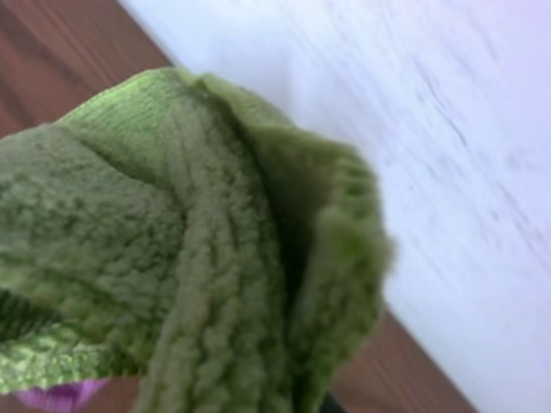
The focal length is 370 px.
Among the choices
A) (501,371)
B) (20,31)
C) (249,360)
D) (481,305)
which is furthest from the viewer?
(501,371)

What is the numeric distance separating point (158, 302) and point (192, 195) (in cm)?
2.9

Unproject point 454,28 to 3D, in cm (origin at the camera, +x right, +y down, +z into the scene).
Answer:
(10.2, -10.2, 21.7)

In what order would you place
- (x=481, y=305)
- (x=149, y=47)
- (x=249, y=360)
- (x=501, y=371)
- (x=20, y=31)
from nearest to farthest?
(x=249, y=360)
(x=20, y=31)
(x=149, y=47)
(x=481, y=305)
(x=501, y=371)

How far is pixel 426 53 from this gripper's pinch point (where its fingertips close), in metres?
0.214

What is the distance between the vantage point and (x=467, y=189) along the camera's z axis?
0.278m

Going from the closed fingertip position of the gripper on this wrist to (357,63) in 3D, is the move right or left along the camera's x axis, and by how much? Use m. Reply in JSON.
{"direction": "right", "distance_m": 0.062}

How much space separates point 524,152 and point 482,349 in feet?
0.737

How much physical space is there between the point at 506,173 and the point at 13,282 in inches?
11.01

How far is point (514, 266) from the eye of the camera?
298 millimetres

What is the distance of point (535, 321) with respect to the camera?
1.055 ft

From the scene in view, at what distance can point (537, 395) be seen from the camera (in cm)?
37.6

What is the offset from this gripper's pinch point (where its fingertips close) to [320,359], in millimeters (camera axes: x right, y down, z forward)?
(15, -5, -23)

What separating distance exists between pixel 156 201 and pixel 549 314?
0.341m

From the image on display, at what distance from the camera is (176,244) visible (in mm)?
95

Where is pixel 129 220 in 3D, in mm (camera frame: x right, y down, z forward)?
(-38, 4, 94)

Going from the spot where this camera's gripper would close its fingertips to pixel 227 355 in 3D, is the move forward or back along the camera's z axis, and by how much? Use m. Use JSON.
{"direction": "back", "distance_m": 0.029}

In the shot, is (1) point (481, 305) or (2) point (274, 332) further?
(1) point (481, 305)

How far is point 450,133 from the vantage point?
10.18 inches

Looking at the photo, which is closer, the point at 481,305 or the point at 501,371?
the point at 481,305

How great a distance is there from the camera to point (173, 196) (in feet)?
0.342

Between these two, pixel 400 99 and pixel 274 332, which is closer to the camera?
pixel 274 332

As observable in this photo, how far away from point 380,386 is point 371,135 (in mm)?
231

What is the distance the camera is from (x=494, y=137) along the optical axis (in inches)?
9.65

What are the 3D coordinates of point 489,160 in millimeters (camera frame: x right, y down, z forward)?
(143, -31, 257)

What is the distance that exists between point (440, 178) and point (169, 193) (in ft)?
0.773

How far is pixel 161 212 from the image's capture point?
9.9 cm
